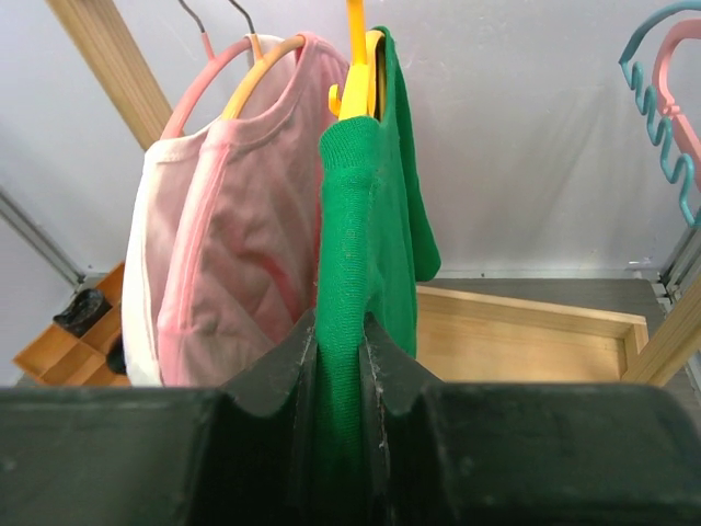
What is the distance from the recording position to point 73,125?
2.194 feet

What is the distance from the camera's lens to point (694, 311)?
1.290ft

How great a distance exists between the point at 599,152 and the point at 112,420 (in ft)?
2.240

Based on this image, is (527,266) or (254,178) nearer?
(254,178)

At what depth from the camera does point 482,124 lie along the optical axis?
1.893ft

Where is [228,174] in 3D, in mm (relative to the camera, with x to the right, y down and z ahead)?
(-82, -66, 303)

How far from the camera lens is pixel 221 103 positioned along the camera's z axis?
612mm

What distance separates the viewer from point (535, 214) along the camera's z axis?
2.230 ft

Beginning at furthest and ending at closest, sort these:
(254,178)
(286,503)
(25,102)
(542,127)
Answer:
(25,102) → (542,127) → (254,178) → (286,503)

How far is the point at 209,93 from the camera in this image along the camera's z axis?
0.605m

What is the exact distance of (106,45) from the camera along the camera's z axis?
34.5cm

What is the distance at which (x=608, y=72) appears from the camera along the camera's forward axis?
504 millimetres

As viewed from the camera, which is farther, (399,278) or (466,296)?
(466,296)

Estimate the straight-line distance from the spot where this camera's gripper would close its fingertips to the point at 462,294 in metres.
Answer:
0.574

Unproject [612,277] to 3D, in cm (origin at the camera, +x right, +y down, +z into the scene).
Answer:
(45.9, 1.7, 73.0)

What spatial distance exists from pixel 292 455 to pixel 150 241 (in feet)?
0.784

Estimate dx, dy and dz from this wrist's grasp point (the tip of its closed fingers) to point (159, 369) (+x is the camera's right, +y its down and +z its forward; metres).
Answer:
(-0.112, 0.045, 0.114)

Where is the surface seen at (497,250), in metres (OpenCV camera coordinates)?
(0.268, -0.031, 0.750)

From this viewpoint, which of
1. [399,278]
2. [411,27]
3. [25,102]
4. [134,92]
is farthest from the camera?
[25,102]

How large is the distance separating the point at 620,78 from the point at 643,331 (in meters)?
0.338

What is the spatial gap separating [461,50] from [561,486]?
0.567m

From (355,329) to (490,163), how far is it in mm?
575

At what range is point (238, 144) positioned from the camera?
0.304m

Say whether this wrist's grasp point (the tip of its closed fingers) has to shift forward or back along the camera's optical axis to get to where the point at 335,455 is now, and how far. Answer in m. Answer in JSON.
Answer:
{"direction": "back", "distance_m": 0.051}

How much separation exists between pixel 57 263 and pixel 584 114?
1.018 m

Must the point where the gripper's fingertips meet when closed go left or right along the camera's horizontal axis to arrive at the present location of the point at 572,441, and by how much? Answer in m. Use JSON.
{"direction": "right", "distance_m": 0.019}

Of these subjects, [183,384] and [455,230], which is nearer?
[183,384]
